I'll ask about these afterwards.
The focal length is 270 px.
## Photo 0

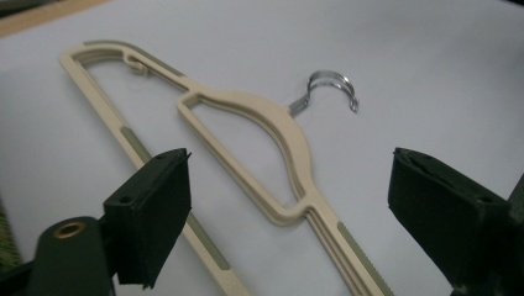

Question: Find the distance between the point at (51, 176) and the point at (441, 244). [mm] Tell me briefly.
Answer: Roughly 264 mm in a straight line.

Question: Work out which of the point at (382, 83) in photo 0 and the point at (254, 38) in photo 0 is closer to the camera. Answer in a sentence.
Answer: The nearer one is the point at (382, 83) in photo 0.

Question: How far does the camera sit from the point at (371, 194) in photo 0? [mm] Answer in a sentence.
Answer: I'd estimate 214 mm.

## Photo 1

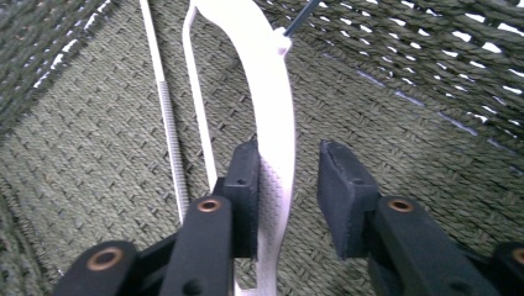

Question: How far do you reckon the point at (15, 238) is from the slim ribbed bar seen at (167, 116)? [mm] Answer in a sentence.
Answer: It comes to 149 mm.

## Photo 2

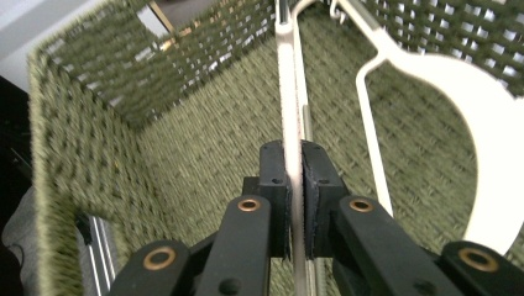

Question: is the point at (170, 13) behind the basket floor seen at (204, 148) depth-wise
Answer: Yes

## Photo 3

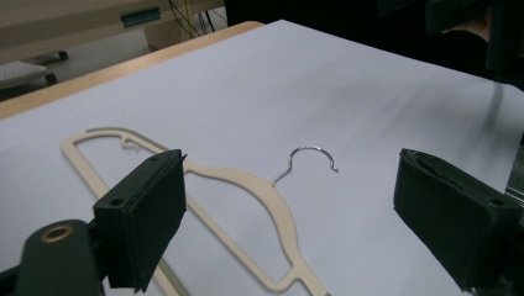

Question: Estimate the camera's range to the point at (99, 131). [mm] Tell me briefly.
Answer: 320 mm, roughly.

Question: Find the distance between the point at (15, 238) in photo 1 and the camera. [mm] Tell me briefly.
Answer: Approximately 204 mm.

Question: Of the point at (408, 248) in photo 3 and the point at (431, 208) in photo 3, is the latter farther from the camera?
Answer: No

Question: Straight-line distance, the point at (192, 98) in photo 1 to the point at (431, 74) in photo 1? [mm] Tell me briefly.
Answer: 162 mm or so.

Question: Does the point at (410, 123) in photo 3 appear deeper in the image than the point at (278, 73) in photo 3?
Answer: No

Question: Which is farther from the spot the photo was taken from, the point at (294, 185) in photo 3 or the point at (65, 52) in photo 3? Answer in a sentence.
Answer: The point at (65, 52) in photo 3 lies farther out.

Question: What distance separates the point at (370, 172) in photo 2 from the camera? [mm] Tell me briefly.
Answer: Estimated at 205 mm.

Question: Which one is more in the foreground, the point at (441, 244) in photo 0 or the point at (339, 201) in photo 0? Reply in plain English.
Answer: The point at (441, 244) in photo 0, by the look of it.

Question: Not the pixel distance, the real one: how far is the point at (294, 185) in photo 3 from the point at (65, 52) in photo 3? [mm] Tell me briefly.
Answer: Roughly 2180 mm.

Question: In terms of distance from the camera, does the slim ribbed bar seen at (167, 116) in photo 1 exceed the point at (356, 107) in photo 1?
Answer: Yes

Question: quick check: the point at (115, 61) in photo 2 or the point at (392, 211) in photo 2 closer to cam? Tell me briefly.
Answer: the point at (392, 211) in photo 2

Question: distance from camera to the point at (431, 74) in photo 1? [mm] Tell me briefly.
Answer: Approximately 149 mm.

